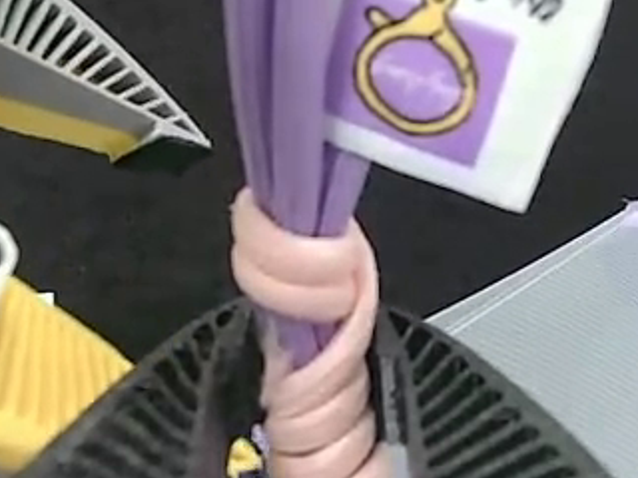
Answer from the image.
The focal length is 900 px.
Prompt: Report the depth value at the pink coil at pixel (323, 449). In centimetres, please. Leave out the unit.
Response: 12

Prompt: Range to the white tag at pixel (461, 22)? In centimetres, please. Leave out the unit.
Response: 9

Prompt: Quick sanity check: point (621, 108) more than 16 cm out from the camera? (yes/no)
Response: yes

